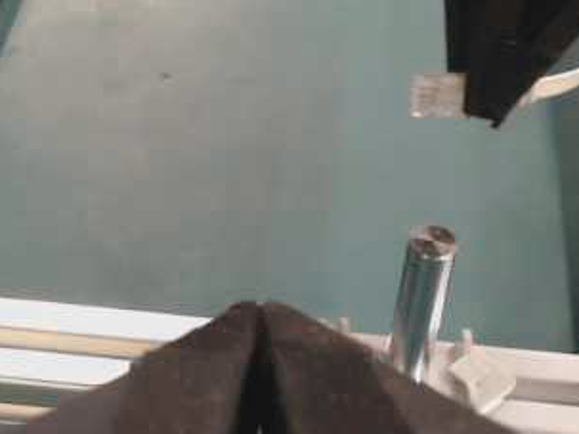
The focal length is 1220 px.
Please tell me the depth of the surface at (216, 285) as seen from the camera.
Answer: In this image, the depth of the surface at (216, 285) is roughly 38.7 centimetres.
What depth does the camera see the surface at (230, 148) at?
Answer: The surface at (230, 148) lies at roughly 43.8 centimetres from the camera.
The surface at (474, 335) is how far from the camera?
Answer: The surface at (474, 335) lies at roughly 37.9 centimetres from the camera.
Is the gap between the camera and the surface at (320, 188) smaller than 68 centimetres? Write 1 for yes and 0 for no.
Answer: 1
